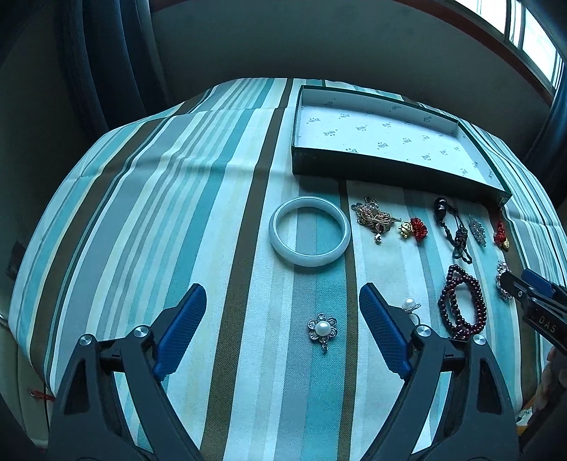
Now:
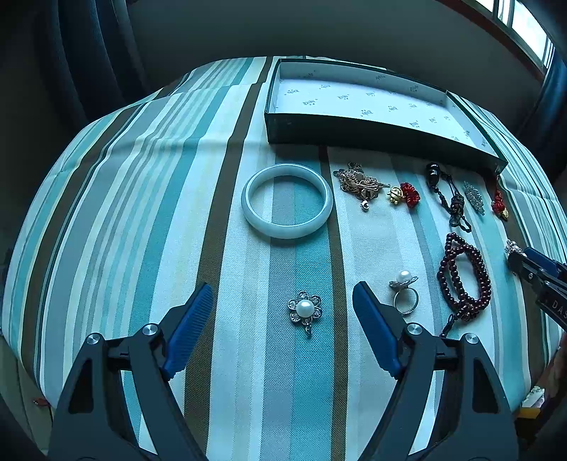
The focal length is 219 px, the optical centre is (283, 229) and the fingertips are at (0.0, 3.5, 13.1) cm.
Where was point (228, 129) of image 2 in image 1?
[254, 156]
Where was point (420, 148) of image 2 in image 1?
[430, 183]
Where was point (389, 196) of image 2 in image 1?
[400, 230]
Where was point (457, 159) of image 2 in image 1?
[464, 192]
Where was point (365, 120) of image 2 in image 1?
[382, 157]
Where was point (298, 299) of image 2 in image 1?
[317, 320]
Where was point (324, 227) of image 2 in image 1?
[341, 257]
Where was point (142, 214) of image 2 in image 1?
[171, 231]
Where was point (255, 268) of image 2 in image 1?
[280, 291]
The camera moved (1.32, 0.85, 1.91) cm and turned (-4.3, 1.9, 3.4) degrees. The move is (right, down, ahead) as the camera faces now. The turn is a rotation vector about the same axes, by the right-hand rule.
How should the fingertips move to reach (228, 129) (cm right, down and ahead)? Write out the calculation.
Same point in image 1: (254, 156)
Lens distortion: too large to triangulate
Depth by eye ≈ 22.0 cm
Right of the camera ≈ -6.1 cm
Down from the camera ≈ -11.1 cm
From the fingertips = (right, down, depth) - fingertips = (-6.1, -11.1, 22.0) - (0.0, 3.5, 13.1) = (-6.1, -14.6, 8.9) cm
Between the fingers? no
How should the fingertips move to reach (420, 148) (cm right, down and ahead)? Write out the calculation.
Same point in image 1: (430, 183)
Lens distortion: too large to triangulate
Depth by eye ≈ 18.7 cm
Right of the camera ≈ 14.6 cm
Down from the camera ≈ -8.7 cm
From the fingertips = (right, down, depth) - fingertips = (14.6, -8.7, 18.7) - (0.0, 3.5, 13.1) = (14.6, -12.2, 5.6) cm
Between the fingers? no
